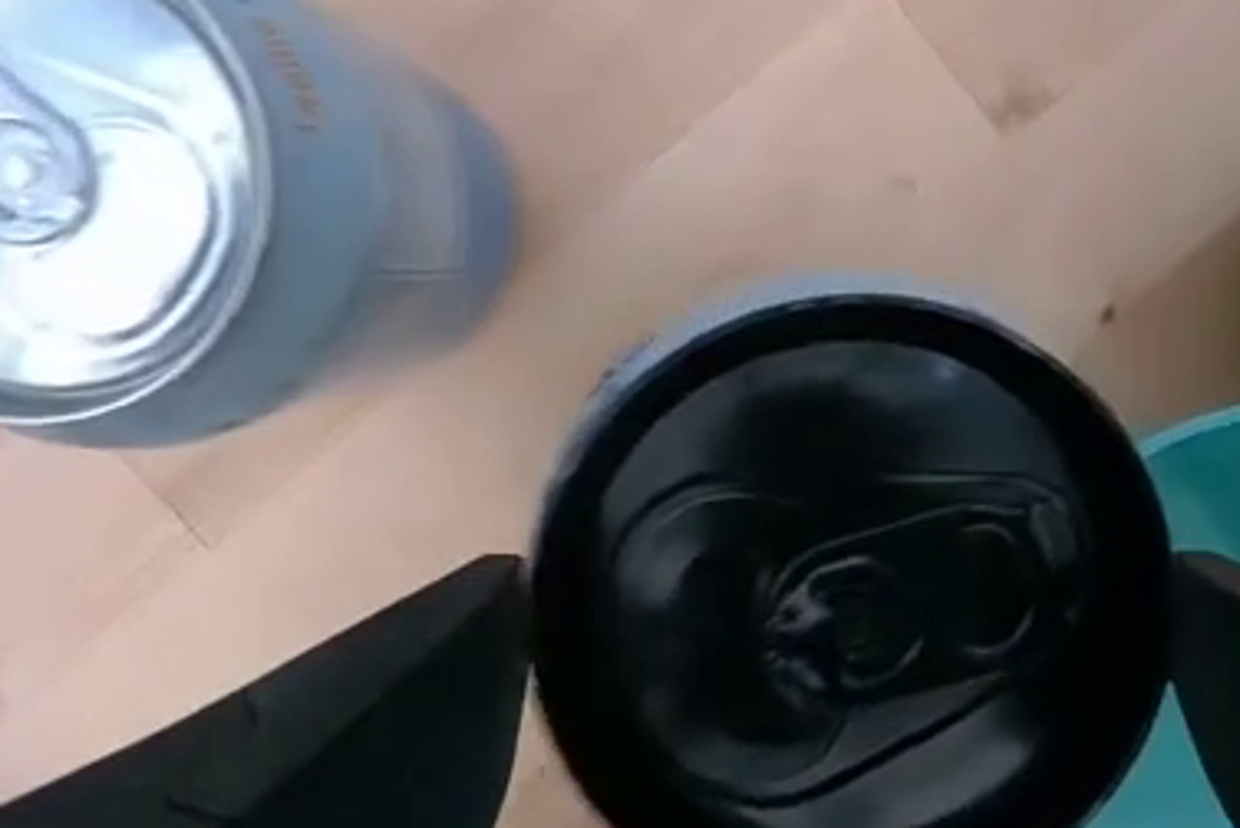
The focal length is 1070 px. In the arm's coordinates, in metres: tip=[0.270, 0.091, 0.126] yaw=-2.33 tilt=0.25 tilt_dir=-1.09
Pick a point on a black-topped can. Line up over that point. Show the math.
Black-topped can: at (845, 602)
Spot straight below the gripper: (862, 606)
Gap right in the image: about -0.004 m
Gap up in the image: about 0.006 m
Image right, in the arm's axes = (cos(yaw), sin(yaw)) = (cos(-2.33), sin(-2.33)) = (-0.688, -0.725)
Image up, in the arm's axes = (-sin(yaw), cos(yaw)) = (0.725, -0.688)
Move = gap right * image right + gap up * image up = -0.004 * (-0.688, -0.725) + 0.006 * (0.725, -0.688) = (0.007, -0.001) m
Target = tip + move = (0.270, 0.091) + (0.007, -0.001) = (0.277, 0.090) m
Length of the move = sqrt(0.007^2 + (-0.001)^2) = 0.007 m
Lined up to begin with (within 0.02 m)? 0.007 < 0.02, so yes
